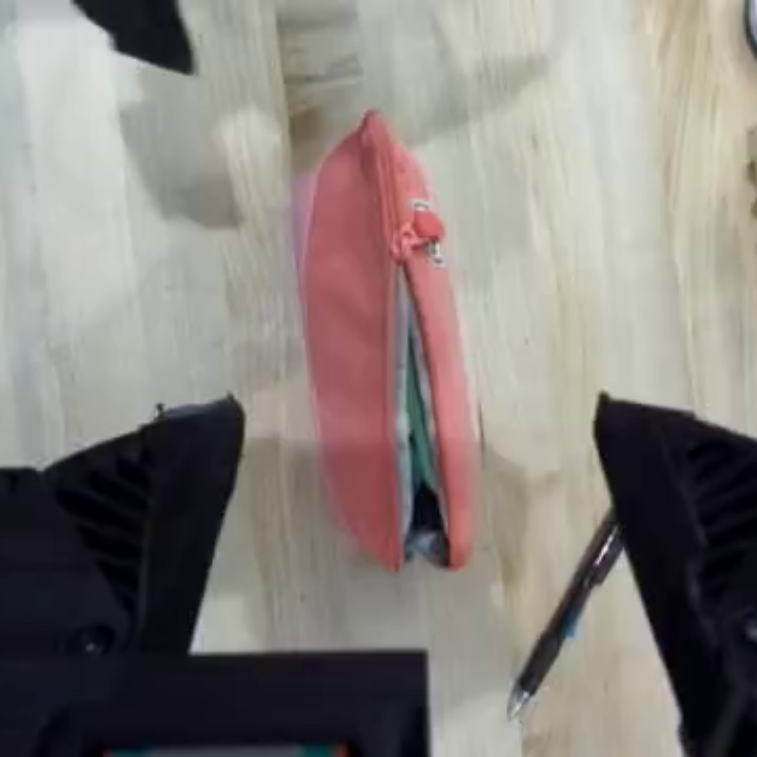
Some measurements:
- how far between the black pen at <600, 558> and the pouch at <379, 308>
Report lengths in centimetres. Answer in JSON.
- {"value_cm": 21.2}
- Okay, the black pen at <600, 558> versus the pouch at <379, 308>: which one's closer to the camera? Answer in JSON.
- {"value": "pouch"}
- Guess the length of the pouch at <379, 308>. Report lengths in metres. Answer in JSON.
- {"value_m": 0.222}
